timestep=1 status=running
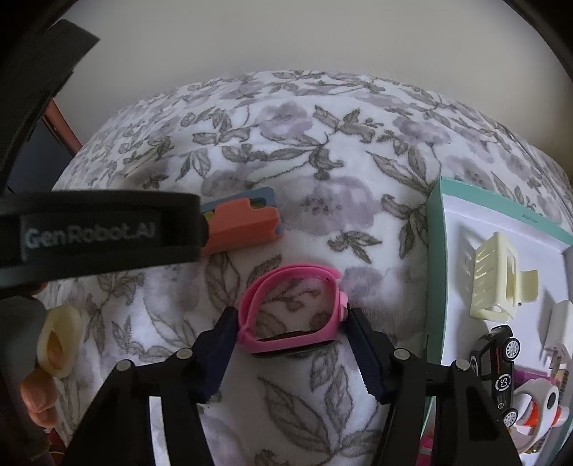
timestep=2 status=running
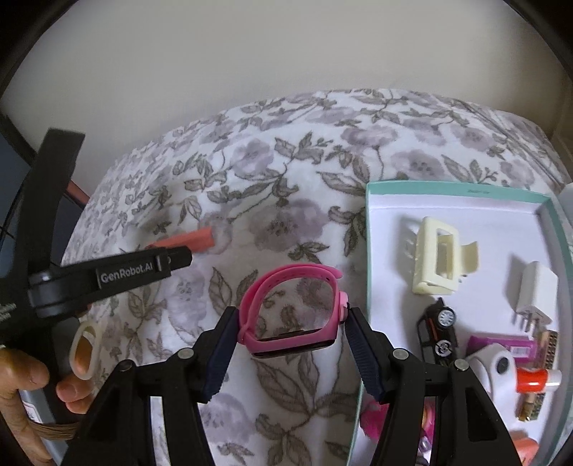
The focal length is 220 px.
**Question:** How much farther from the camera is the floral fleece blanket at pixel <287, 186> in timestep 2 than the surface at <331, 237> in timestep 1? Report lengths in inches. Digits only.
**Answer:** 3.4

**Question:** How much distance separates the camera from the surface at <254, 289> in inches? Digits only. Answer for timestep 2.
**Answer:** 4.9

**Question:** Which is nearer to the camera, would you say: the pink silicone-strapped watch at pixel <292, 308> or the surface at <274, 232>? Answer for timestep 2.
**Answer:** pink silicone-strapped watch at pixel <292, 308>

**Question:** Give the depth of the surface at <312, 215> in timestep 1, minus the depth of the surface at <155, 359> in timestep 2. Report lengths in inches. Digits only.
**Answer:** -1.4

